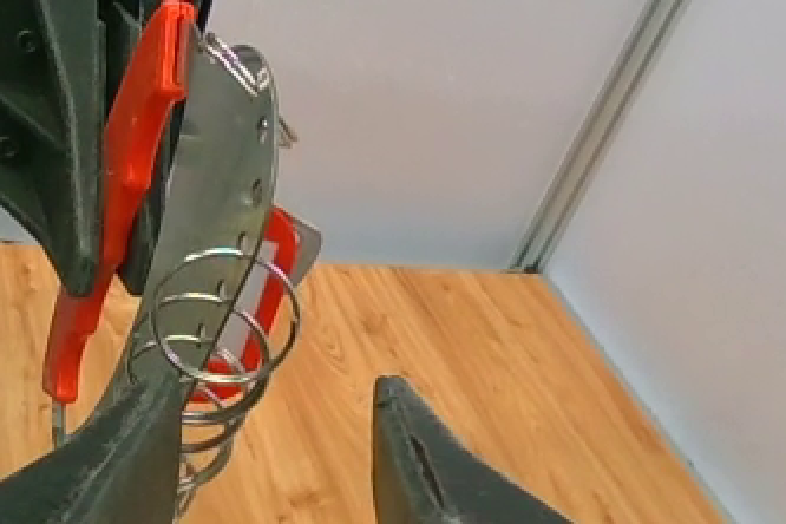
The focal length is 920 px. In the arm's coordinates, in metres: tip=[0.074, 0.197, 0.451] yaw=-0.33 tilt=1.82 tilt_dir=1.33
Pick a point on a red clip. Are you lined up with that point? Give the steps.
Red clip: pixel (149, 93)
Where the gripper would land if lowered vertically: below the image
Gap right in the image ≈ -0.033 m
Gap up in the image ≈ 0.064 m
Image right, in the arm's axes = (cos(yaw), sin(yaw)) = (cos(-0.33), sin(-0.33)) = (0.946, -0.324)
Image up, in the arm's axes = (-sin(yaw), cos(yaw)) = (0.324, 0.946)
Move = gap right × image right + gap up × image up = -0.033 × (0.946, -0.324) + 0.064 × (0.324, 0.946) = (-0.010, 0.071) m
New position = tip + move = (0.074, 0.197) + (-0.010, 0.071) = (0.064, 0.268) m
Distance to move = √((-0.010)² + 0.071²) = 0.072 m
Lined up (within 0.02 m)? 0.072 ≥ 0.02, so no
